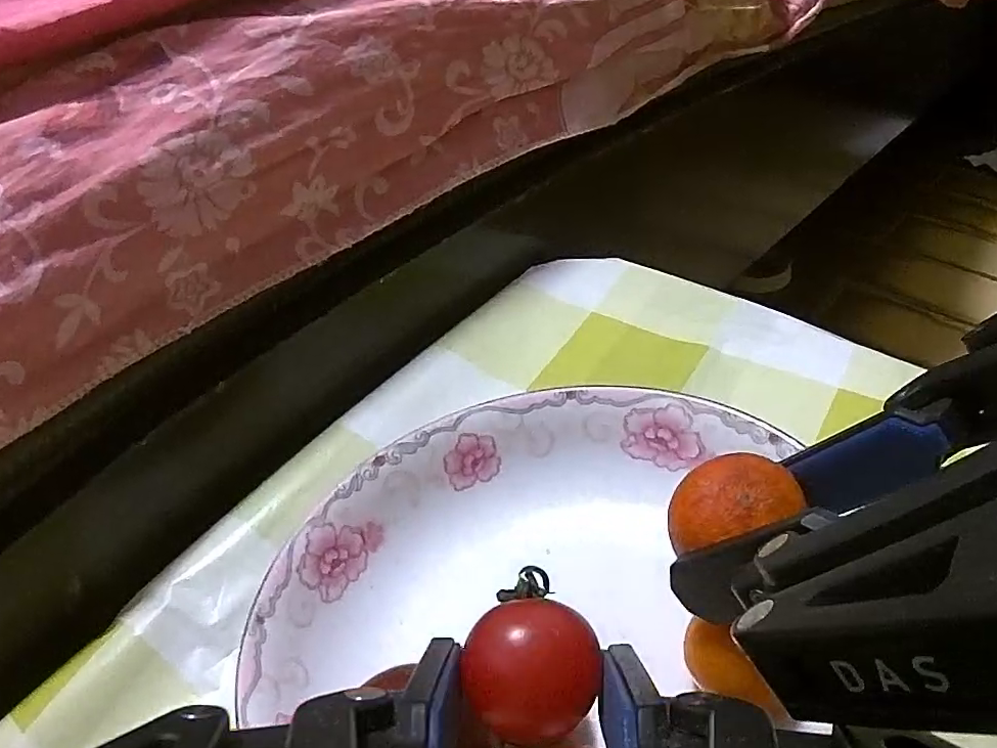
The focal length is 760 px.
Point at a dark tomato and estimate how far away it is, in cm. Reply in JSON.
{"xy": [533, 669], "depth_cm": 13.8}
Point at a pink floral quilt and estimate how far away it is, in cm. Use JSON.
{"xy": [95, 120], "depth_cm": 21.1}
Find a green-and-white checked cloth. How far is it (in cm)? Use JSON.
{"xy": [760, 351], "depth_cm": 30.2}
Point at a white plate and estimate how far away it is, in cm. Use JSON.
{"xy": [555, 480], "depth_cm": 25.1}
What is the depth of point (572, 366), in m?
0.306
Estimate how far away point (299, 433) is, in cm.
28.9
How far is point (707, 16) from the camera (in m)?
0.392
